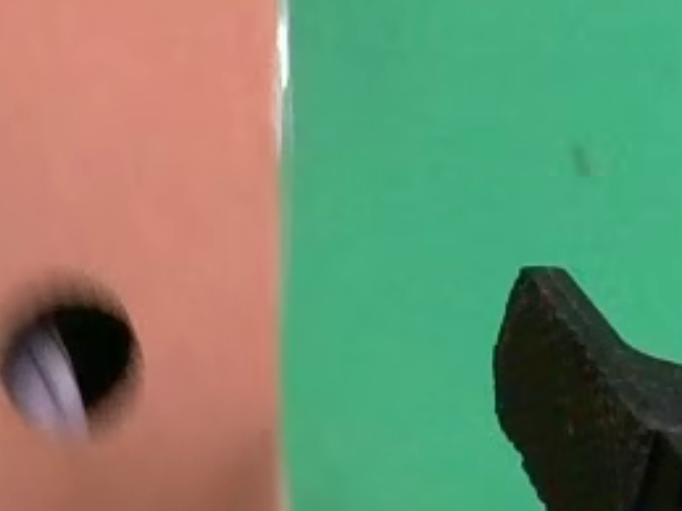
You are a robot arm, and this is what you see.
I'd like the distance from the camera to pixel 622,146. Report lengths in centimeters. It's 46.4 centimeters away.
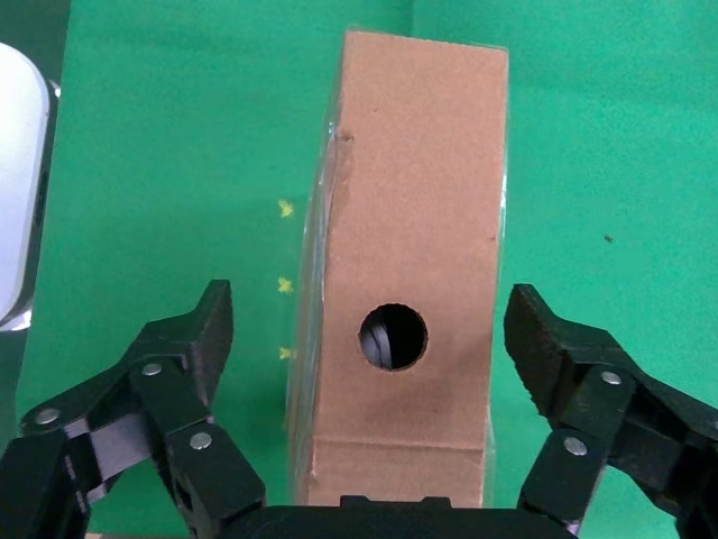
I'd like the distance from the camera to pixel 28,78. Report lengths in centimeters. It's 37.4 centimeters away.
